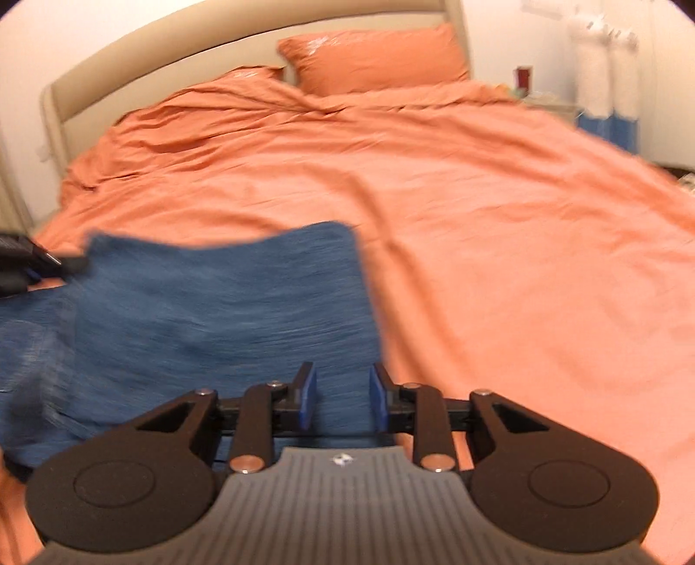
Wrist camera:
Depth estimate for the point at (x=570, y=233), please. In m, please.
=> About 0.271 m.
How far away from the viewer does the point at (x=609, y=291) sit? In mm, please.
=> 206 mm or so.
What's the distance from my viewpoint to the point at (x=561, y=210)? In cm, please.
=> It's about 30.2 cm away.
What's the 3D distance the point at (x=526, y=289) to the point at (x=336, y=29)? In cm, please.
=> About 131.0 cm, straight-line.
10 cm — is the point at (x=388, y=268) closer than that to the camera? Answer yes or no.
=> No.
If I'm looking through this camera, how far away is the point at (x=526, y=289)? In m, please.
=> Somewhere near 0.226 m.
